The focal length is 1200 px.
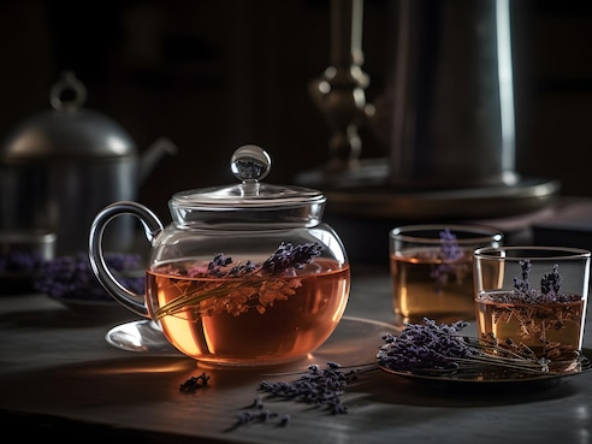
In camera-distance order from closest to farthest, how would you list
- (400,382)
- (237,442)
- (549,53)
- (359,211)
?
(237,442), (400,382), (359,211), (549,53)

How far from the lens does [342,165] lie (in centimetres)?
171

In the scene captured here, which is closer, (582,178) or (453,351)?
(453,351)

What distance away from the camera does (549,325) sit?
84cm

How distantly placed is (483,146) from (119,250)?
19.3 inches

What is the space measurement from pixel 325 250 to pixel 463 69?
623 millimetres

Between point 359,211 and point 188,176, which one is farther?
point 188,176

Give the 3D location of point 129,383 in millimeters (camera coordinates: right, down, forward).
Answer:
(-118, 115, 851)

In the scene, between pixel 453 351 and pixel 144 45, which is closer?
pixel 453 351

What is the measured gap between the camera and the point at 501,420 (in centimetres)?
74

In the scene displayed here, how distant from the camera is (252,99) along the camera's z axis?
2582 millimetres

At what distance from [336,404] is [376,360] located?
0.13 m

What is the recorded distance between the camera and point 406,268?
3.45 ft

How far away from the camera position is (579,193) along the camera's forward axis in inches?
92.8

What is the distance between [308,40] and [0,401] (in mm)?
1757

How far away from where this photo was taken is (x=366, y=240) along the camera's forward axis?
4.82 ft

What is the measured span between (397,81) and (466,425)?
2.66ft

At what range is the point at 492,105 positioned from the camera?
4.77 ft

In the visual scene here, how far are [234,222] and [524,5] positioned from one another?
1.54m

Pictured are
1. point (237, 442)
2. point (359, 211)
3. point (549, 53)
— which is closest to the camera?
point (237, 442)

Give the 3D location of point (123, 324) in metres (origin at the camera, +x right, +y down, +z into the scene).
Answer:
(-0.15, 0.09, 1.06)

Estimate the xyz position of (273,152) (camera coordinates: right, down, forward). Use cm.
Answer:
(-5, -15, 258)

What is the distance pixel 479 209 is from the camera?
143 cm
